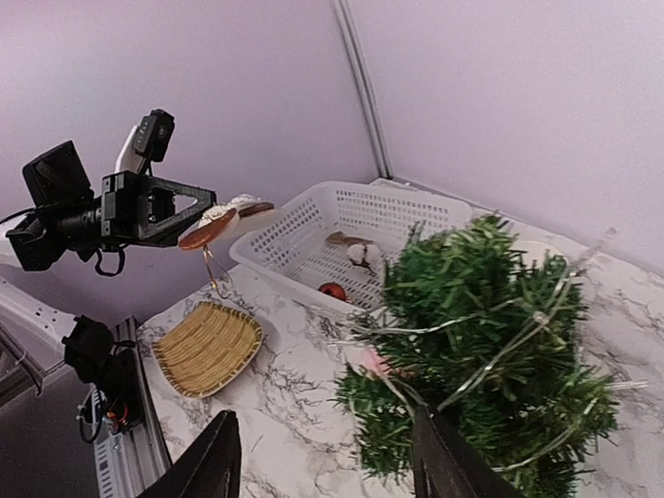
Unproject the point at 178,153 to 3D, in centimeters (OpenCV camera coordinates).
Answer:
(-29.3, -18.9, 67.1)

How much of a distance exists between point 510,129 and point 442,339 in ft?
1.717

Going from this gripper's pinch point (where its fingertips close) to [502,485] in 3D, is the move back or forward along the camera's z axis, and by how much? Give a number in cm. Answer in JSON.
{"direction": "back", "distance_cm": 4.0}

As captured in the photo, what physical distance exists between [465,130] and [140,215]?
596 mm

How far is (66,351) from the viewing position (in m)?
0.444

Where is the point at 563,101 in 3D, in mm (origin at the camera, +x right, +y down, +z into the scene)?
(368, -222, 431)

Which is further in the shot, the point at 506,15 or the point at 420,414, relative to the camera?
the point at 506,15

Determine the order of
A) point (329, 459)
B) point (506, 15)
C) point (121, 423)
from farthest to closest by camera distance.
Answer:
point (121, 423)
point (506, 15)
point (329, 459)

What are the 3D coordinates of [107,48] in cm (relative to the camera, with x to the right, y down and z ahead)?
(-40.7, -37.3, 51.8)

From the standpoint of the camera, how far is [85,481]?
0.387m

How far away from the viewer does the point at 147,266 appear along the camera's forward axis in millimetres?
724

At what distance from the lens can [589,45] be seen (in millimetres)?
343

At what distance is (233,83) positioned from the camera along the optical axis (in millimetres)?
681

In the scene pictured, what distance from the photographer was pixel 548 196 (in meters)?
0.545

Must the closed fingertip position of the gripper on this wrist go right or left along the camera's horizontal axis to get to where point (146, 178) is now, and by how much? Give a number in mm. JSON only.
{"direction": "left", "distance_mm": 175}

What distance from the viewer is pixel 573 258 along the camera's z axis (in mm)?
487

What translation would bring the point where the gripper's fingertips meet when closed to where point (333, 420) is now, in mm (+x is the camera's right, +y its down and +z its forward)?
(12, 163, 313)

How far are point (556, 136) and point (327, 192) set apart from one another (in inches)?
17.77

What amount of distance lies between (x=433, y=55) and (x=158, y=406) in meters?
0.797

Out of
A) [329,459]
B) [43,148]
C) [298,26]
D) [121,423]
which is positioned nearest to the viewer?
[329,459]

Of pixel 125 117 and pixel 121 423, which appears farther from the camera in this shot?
pixel 125 117

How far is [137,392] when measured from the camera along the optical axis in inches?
20.58

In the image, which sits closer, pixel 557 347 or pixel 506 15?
pixel 557 347

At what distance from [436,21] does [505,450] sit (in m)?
0.669

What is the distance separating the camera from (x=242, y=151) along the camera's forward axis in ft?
2.441

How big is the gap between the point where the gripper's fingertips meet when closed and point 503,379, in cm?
10.3

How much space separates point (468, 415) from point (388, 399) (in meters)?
0.048
